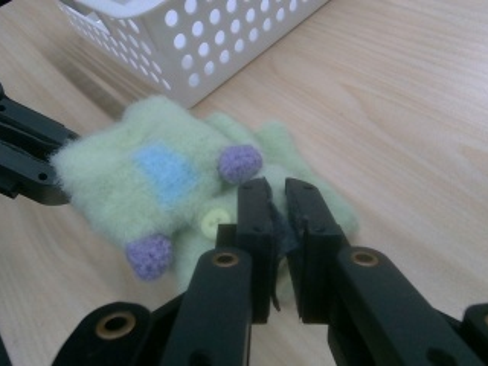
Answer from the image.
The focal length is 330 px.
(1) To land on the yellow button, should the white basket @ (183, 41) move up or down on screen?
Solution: Down
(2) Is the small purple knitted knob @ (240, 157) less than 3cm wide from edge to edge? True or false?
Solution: True
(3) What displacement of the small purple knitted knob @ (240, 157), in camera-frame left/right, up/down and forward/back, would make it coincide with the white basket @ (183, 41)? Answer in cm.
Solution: 3.7cm left; 8.2cm up; 11.3cm forward
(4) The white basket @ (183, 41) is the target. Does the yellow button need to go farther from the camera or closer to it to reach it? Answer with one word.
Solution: Farther
